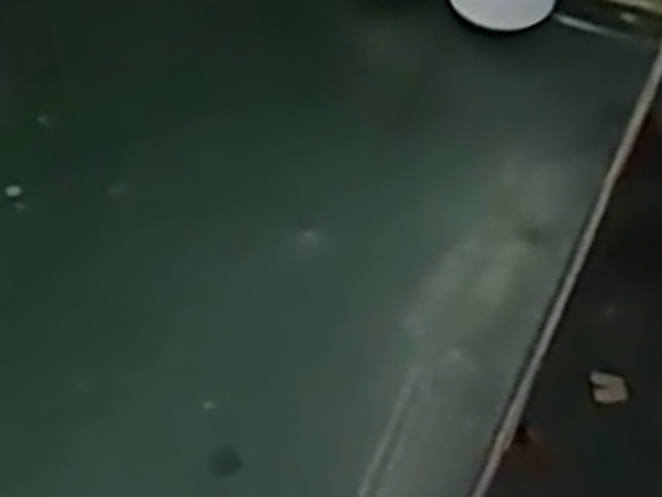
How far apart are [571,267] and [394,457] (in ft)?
0.430

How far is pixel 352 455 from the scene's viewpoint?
1.859 ft

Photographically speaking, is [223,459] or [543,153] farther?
[543,153]

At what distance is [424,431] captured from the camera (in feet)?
1.841

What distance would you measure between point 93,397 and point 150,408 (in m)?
0.026

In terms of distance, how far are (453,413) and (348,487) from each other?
5.5 centimetres

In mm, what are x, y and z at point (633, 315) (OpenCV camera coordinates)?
(329, 73, 1441)

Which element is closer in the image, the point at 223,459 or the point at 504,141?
the point at 223,459

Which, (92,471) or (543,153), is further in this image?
(543,153)

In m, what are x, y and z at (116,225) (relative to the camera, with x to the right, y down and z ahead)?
(-0.110, -0.012, 0.660)

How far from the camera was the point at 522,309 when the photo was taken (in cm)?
60.5

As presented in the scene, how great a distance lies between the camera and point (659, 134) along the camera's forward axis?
1470 mm

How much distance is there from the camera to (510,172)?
0.661 meters

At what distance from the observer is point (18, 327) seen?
602mm

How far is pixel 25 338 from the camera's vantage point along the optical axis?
60.0 cm

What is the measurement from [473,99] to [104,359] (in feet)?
0.803

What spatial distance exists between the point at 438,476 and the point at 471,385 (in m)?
0.044

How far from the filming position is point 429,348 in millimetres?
605

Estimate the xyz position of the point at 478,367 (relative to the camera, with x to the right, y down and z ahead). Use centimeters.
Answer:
(6.5, 5.3, 57.9)

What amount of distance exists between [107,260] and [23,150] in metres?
0.078

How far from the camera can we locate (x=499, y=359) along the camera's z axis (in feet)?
1.921
